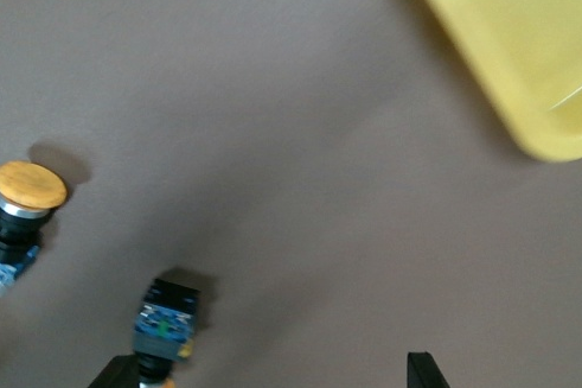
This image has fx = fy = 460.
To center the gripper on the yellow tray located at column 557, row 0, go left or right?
Right
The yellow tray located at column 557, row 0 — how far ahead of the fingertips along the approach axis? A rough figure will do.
About 11 centimetres
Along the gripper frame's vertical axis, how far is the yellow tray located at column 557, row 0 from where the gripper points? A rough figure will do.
16 centimetres up
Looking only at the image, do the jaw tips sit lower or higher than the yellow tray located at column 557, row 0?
Lower
